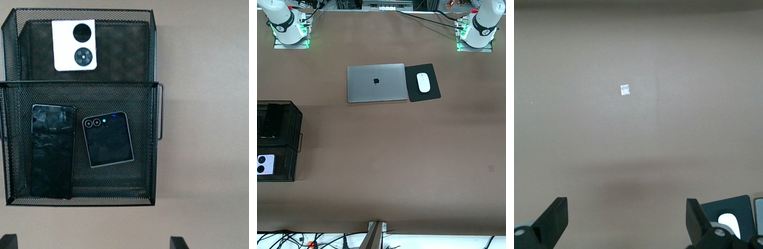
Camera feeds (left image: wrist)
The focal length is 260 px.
Operator: From the tips of the fingers, how far forward along the approach axis is the slim phone @ (53,150)?
Robot: 26.4 cm
Operator: What's the distance between the gripper's fingertips and the tray @ (79,195)?
Robot: 28.9 cm
Operator: I need to center on the slim phone @ (53,150). Shift left or right?
Robot: left
